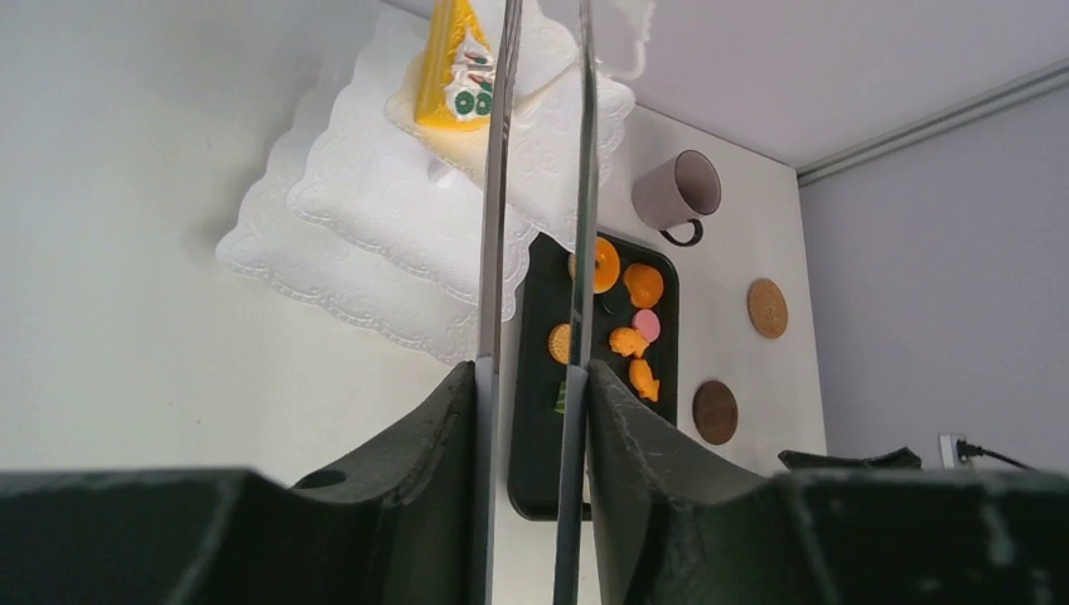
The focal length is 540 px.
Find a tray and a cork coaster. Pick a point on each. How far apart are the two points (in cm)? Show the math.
Tray: at (547, 286), depth ~ 65.4 cm
Cork coaster: at (767, 301), depth ~ 88.0 cm
Gap in the image plane ~ 36.2 cm
Depth gap = 88.0 - 65.4 = 22.6 cm
Distance = sqrt(gap in the image plane**2 + depth gap**2) = sqrt(36.2**2 + 22.6**2) = 42.7 cm
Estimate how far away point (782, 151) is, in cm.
95.5
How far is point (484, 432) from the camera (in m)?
0.122
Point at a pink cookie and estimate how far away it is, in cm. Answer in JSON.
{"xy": [647, 324], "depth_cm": 71.7}
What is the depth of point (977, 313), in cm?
79.5
